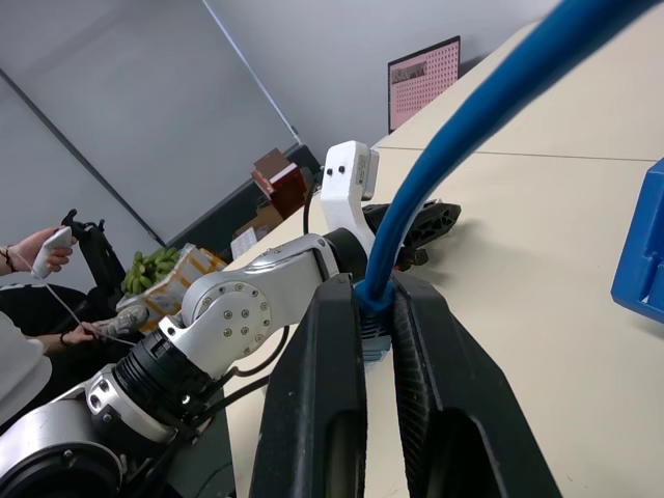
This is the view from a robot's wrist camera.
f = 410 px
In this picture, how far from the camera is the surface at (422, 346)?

6.8cm

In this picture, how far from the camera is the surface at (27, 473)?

21.2cm

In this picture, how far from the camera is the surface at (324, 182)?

33.3cm

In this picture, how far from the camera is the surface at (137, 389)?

25.1cm

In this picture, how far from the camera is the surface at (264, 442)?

5.7cm

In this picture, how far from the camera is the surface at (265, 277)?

27.1cm

